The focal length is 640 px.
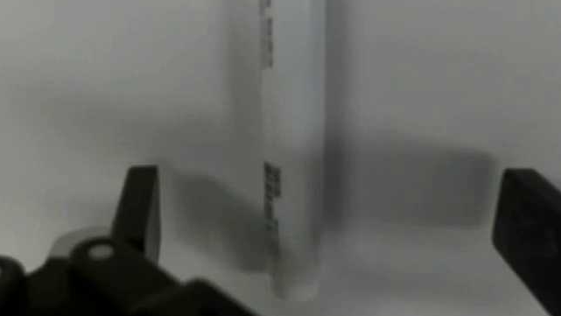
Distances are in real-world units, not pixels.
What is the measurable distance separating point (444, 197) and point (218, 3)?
3.07 inches

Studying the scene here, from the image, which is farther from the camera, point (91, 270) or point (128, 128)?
point (128, 128)

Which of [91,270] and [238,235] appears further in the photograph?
[238,235]

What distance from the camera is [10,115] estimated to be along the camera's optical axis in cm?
16.4

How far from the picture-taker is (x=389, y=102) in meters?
0.165

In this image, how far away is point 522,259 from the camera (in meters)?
0.157

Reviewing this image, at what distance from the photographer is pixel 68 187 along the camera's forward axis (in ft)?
0.566

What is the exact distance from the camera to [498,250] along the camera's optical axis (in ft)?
0.557

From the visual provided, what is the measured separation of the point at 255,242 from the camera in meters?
0.180

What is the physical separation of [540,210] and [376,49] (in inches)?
2.03

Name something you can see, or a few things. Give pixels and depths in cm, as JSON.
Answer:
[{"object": "white barrel", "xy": [296, 114], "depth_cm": 15.9}]

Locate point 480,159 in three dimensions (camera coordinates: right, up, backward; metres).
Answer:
(0.051, 0.000, -0.172)

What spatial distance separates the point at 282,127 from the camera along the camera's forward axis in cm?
15.9

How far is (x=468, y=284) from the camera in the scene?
186 mm

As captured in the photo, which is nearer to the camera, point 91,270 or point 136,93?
point 91,270

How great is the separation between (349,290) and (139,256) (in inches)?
3.39

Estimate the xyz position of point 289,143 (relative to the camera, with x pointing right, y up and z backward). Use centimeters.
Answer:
(0.2, 0.4, -16.1)

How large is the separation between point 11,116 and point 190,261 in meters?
0.063
